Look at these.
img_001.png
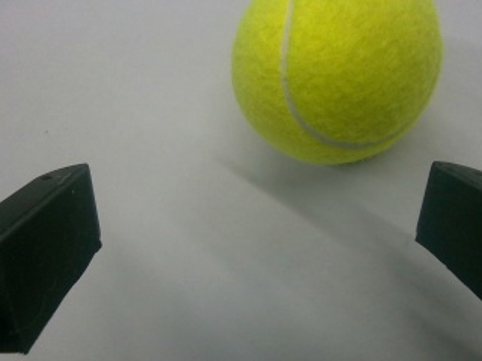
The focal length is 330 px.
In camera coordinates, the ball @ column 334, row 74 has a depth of 8.2 centimetres.
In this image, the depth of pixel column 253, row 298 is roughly 11.8 centimetres.
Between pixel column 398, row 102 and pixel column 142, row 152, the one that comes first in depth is pixel column 398, row 102.
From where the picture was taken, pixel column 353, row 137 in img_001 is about 9.2 centimetres away.
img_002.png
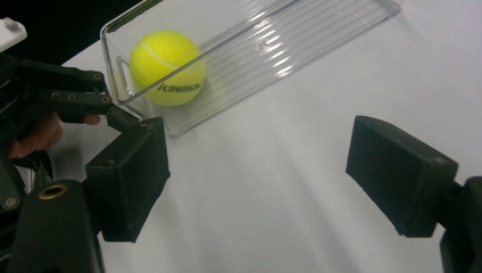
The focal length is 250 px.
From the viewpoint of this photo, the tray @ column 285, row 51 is 24.9 centimetres away.
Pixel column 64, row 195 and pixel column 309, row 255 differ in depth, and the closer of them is pixel column 64, row 195.
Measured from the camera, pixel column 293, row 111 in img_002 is 22.2 centimetres away.
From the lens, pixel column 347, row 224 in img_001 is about 12.1 centimetres away.
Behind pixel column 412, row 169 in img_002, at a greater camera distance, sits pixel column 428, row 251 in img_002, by 8.5 centimetres.
